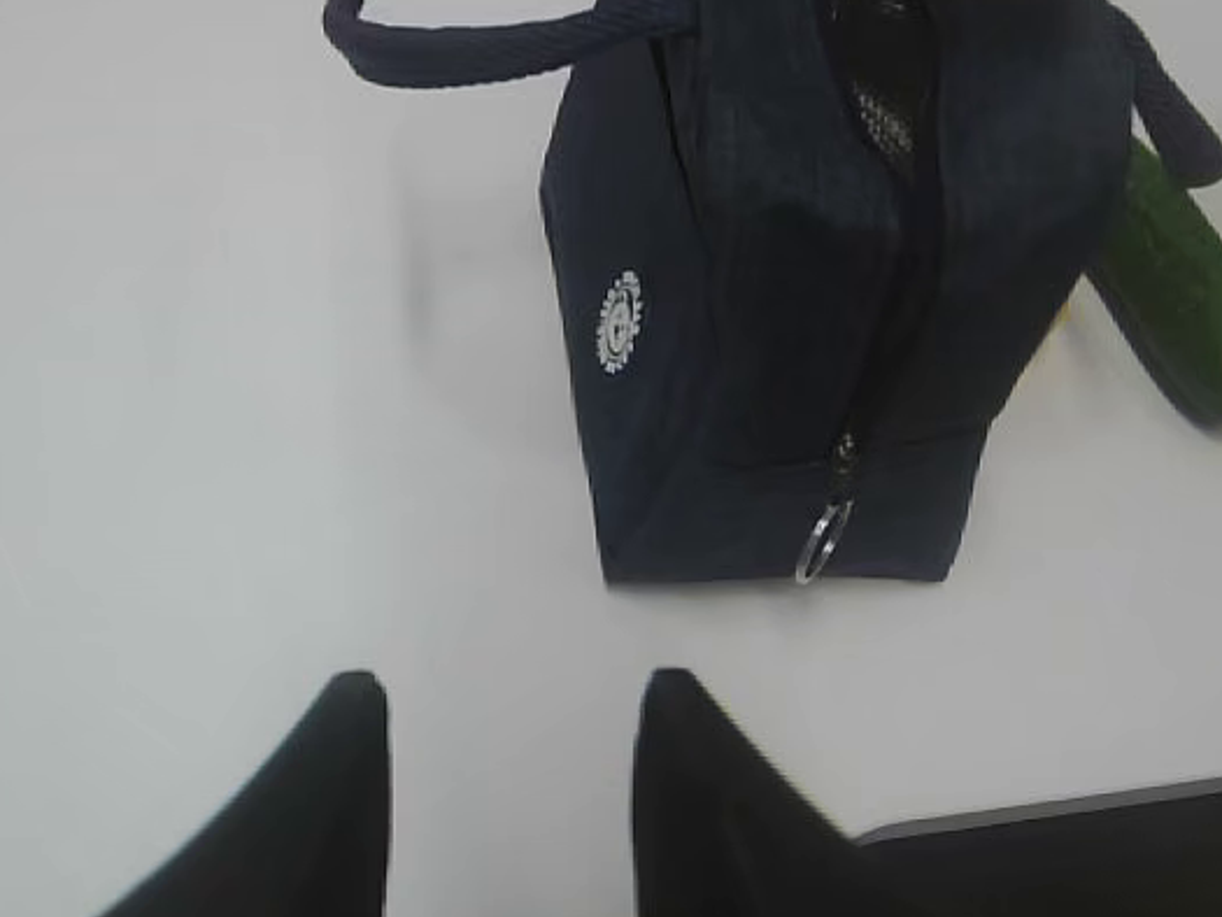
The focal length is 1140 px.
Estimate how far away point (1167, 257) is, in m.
0.448
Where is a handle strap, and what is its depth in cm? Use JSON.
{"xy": [387, 57], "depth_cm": 33.3}
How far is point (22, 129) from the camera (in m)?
0.569
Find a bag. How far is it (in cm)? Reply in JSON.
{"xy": [839, 161], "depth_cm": 28.7}
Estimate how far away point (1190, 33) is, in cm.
59.7
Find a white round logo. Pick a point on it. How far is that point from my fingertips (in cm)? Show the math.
Where the fingertips would meet: at (510, 752), depth ≈ 12.0 cm
White round logo: at (620, 324), depth ≈ 39.1 cm
Forward = object depth - fingertip depth = 39.1 - 12.0 = 27.1 cm
Right of the fingertips ≈ 4.3 cm
Down from the fingertips ≈ -7.5 cm
Distance = √(forward² + right² + down²) = √(27.1² + 4.3² + (-7.5)²) = 28.4 cm
